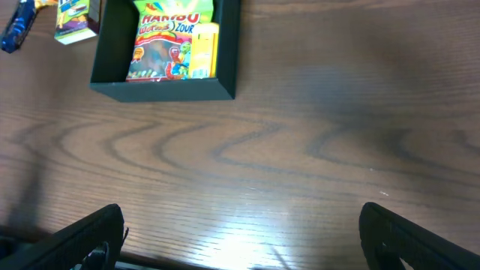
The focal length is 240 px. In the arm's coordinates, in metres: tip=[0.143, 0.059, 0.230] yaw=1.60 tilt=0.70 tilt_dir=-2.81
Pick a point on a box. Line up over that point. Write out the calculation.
Box: at (212, 88)
Spot straight below the gripper: (282, 201)
Error right in the picture ≈ -0.086 m
Error up in the picture ≈ 0.148 m
Picture right, in the arm's axes = (cos(yaw), sin(yaw)) = (cos(1.60), sin(1.60)) = (-0.029, 1.000)
Picture up, in the arm's axes = (-sin(yaw), cos(yaw)) = (-1.000, -0.029)
Move = error right × picture right + error up × picture up = -0.086 × (-0.029, 1.000) + 0.148 × (-1.000, -0.029) = (-0.146, -0.090) m
New position = tip + move = (0.143, 0.059) + (-0.146, -0.090) = (-0.003, -0.031) m
Distance to move = √((-0.146)² + (-0.090)²) = 0.172 m
Already lined up (within 0.02 m)? 0.172 ≥ 0.02, so no
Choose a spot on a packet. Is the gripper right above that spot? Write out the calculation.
Packet: at (170, 17)
Spot straight below the gripper: (282, 201)
Error right in the picture ≈ -0.173 m
Error up in the picture ≈ 0.292 m
Picture right, in the arm's axes = (cos(yaw), sin(yaw)) = (cos(1.60), sin(1.60)) = (-0.029, 1.000)
Picture up, in the arm's axes = (-sin(yaw), cos(yaw)) = (-1.000, -0.029)
Move = error right × picture right + error up × picture up = -0.173 × (-0.029, 1.000) + 0.292 × (-1.000, -0.029) = (-0.287, -0.181) m
New position = tip + move = (0.143, 0.059) + (-0.287, -0.181) = (-0.144, -0.122) m
Distance to move = √((-0.287)² + (-0.181)²) = 0.339 m
Lined up (within 0.02 m)? 0.339 ≥ 0.02, so no
